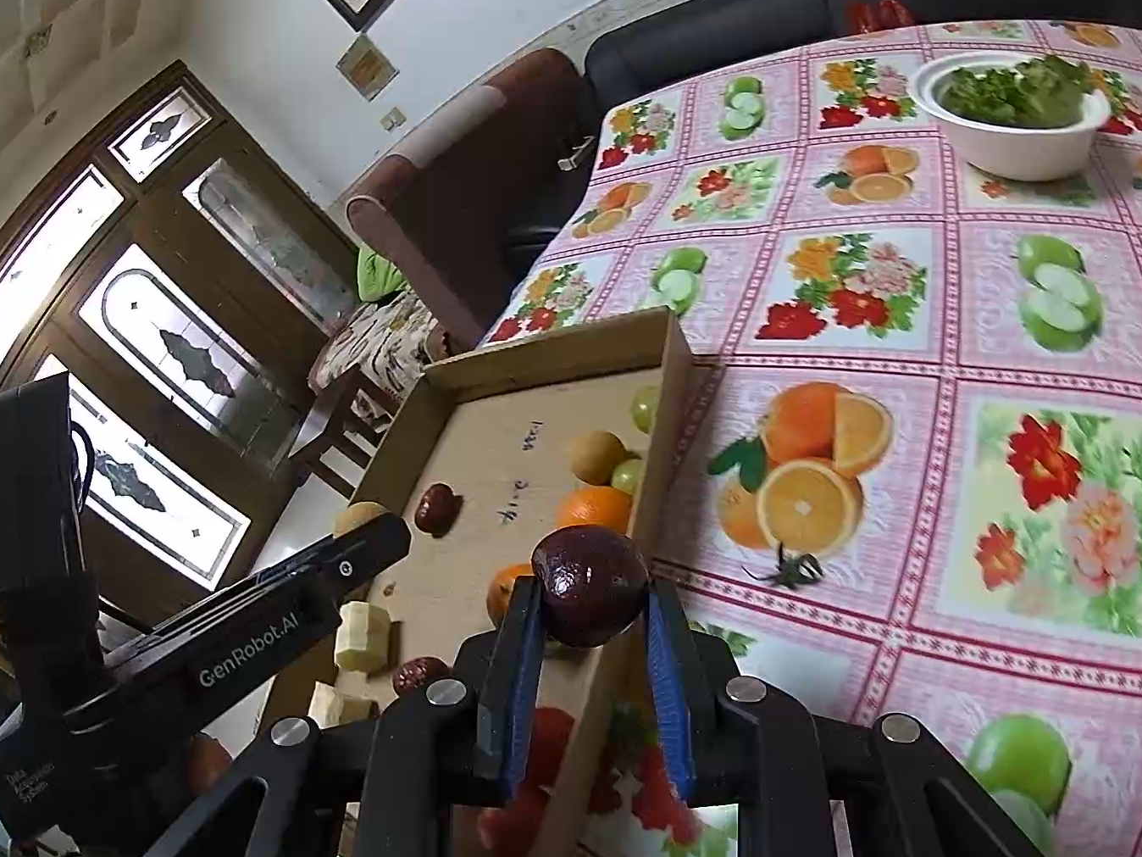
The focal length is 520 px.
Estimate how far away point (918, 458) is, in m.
0.180
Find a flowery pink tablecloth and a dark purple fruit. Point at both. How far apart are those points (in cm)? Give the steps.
Flowery pink tablecloth: at (958, 401), depth ≈ 18.1 cm
Dark purple fruit: at (591, 585), depth ≈ 11.2 cm
Gap across the image ≈ 16.4 cm
Depth gap = 18.1 - 11.2 = 6.9 cm
Straight-line distance = sqrt(gap across the image^2 + depth gap^2) = sqrt(16.4^2 + 6.9^2) = 17.8 cm
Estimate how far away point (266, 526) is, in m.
2.682
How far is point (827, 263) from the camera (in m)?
0.269
